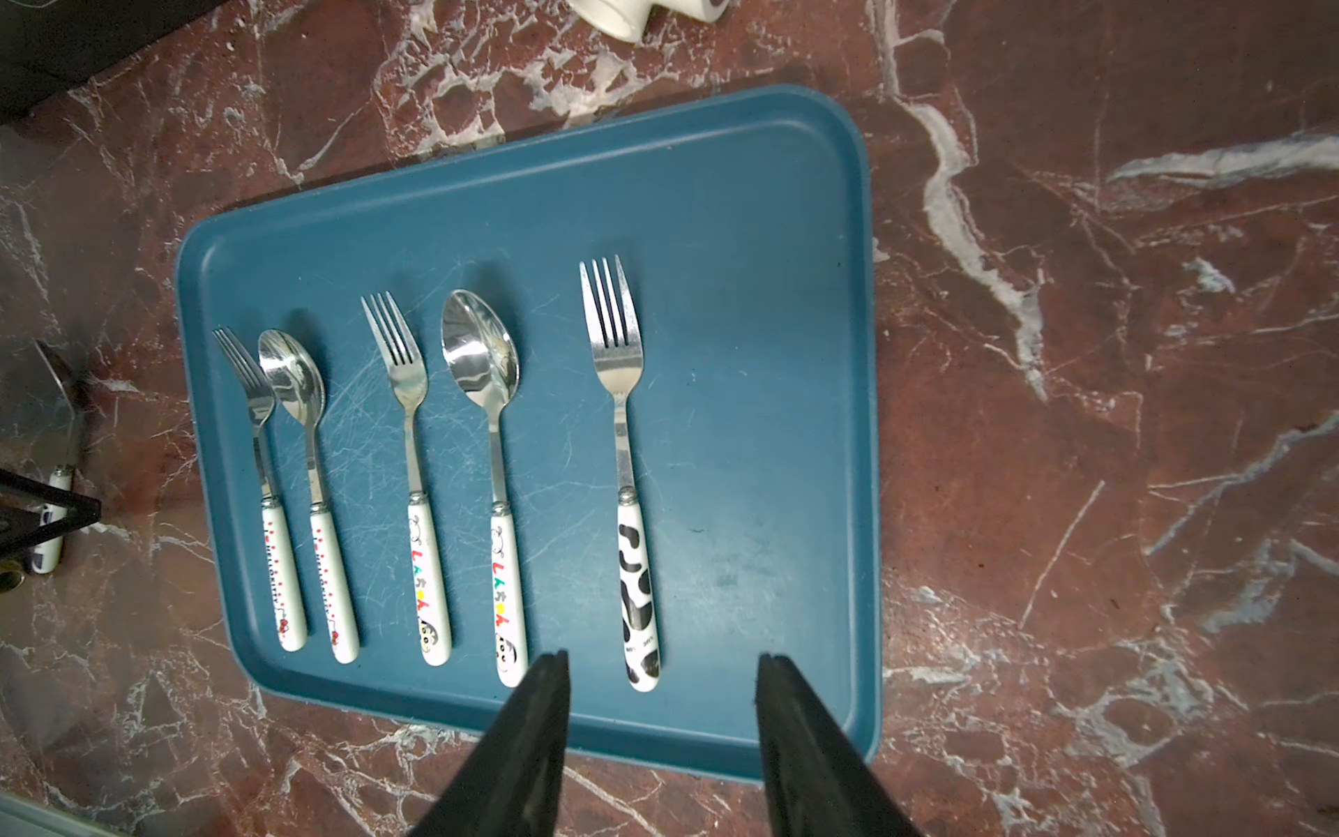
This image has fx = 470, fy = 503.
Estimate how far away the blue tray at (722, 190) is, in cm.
21.0
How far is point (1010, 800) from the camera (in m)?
0.191
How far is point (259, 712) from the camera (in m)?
0.319
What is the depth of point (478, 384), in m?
0.221
